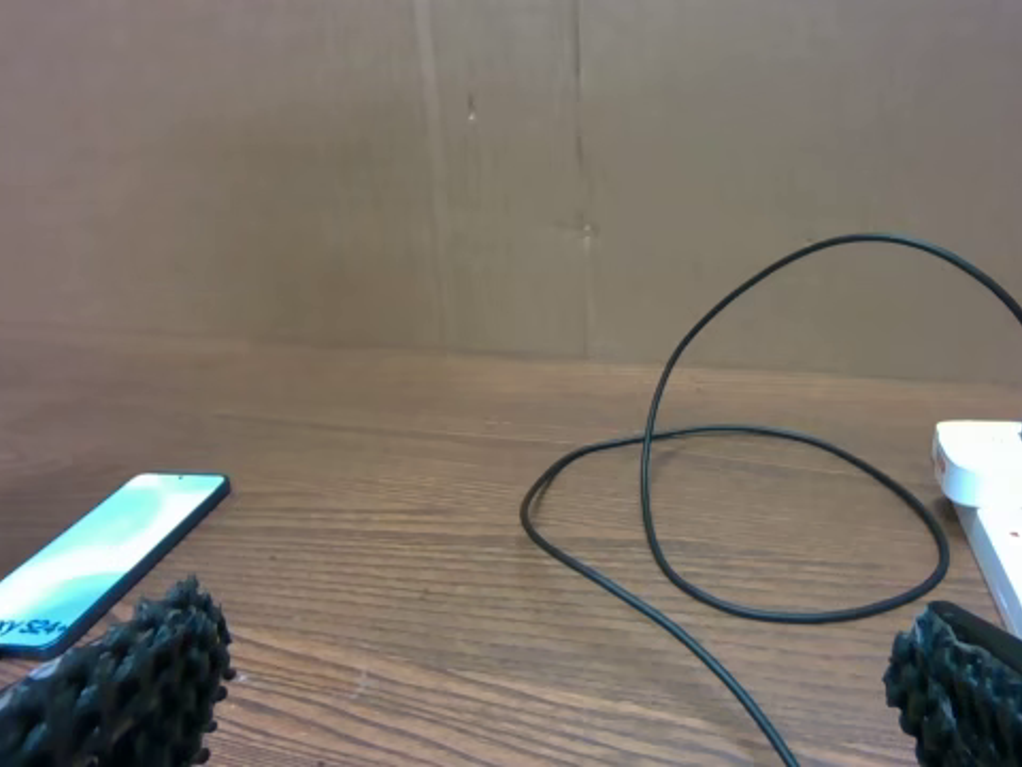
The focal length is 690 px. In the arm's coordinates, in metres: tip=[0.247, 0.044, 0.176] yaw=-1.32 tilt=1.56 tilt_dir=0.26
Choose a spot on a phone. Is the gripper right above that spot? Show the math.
Phone: at (37, 610)
Spot straight below the gripper: below the picture
Gap right in the picture ≈ -0.301 m
Gap up in the picture ≈ 0.205 m
Picture right, in the arm's axes = (cos(yaw), sin(yaw)) = (cos(-1.32), sin(-1.32)) = (0.248, -0.969)
Picture up, in the arm's axes = (-sin(yaw), cos(yaw)) = (0.969, 0.248)
Move = gap right × picture right + gap up × picture up = -0.301 × (0.248, -0.969) + 0.205 × (0.969, 0.248) = (0.124, 0.343) m
Target = tip + move = (0.247, 0.044) + (0.124, 0.343) = (0.371, 0.387) m
Distance to move = √(0.124² + 0.343²) = 0.365 m
Lined up (within 0.02 m)? 0.365 ≥ 0.02, so no
